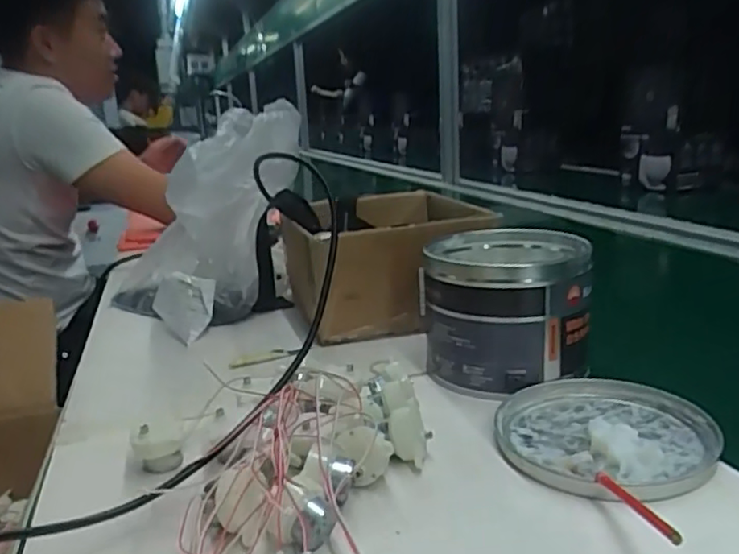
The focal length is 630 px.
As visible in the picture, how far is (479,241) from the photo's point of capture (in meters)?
0.557

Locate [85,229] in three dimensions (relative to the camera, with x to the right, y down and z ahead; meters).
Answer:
(-0.703, -0.117, 1.569)

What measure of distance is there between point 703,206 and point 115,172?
1234mm

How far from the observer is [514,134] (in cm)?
199.4

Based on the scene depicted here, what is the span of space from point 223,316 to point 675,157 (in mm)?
1137

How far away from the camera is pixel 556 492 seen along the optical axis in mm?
351

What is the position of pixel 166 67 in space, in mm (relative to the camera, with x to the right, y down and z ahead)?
(-857, -884, 2670)

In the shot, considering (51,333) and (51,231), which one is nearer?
(51,333)

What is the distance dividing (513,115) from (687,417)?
1778 mm

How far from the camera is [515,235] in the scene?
0.552 meters

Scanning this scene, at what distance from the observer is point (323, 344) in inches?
23.12

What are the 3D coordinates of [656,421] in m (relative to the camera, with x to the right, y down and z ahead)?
(0.189, 0.095, 0.416)

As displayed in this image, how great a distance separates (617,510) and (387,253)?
0.310 m

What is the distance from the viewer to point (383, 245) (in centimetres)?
58.0

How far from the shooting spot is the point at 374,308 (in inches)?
23.23

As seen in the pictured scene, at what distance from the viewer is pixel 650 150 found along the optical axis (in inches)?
59.74

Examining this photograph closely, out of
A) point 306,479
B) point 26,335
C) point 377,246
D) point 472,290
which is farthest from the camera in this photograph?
point 26,335

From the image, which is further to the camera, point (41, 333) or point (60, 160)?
point (60, 160)

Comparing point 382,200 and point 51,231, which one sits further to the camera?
point 51,231

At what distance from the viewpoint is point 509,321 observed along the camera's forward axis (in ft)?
1.474

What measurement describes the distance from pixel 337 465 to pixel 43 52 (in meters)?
1.037

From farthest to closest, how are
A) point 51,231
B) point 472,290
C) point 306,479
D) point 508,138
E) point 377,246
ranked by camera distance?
point 508,138
point 51,231
point 377,246
point 472,290
point 306,479

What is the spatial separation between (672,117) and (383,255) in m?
1.101
